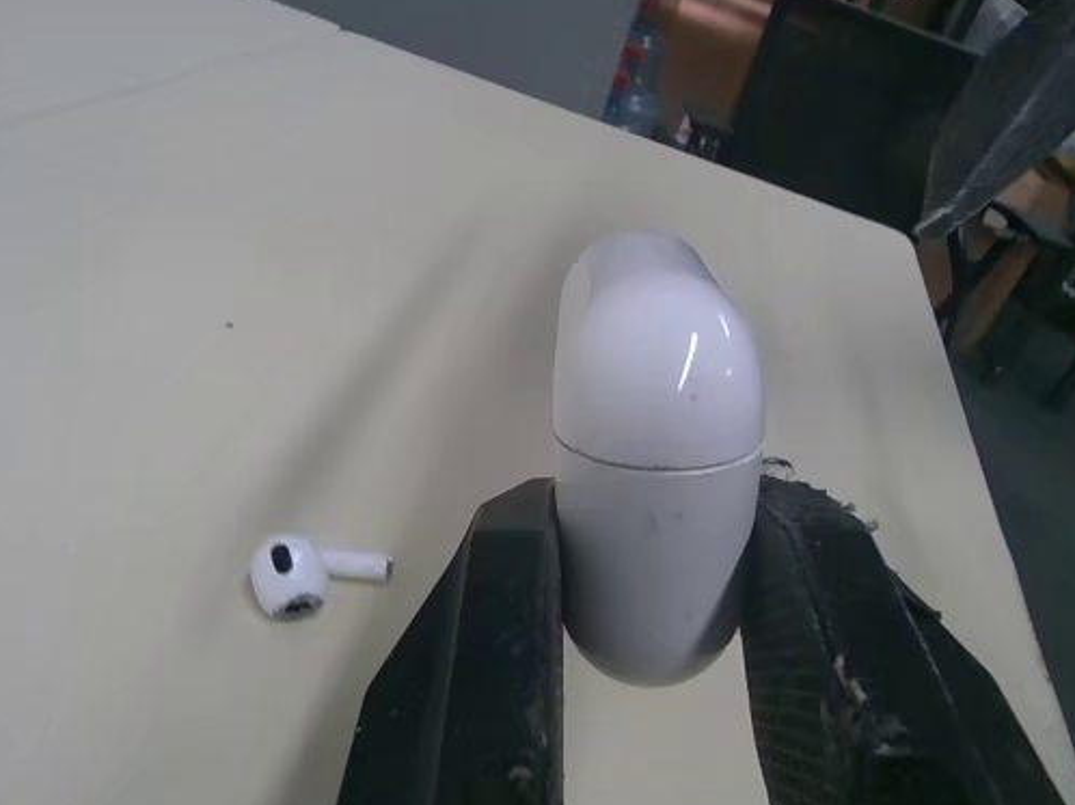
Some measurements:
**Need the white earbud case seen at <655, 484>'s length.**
46 millimetres.

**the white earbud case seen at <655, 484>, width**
19 millimetres.

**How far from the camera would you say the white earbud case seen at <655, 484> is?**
76 millimetres.

